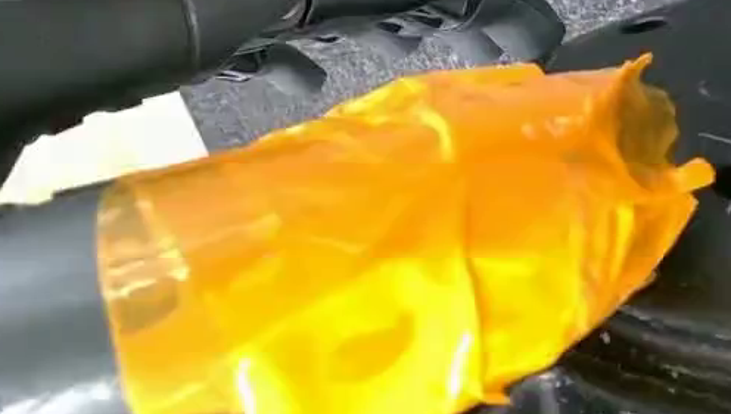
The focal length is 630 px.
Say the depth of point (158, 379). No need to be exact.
5cm
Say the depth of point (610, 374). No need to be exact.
6cm
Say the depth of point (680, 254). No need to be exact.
6cm
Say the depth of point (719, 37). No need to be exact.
10cm
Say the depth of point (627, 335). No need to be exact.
6cm
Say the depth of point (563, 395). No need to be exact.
6cm
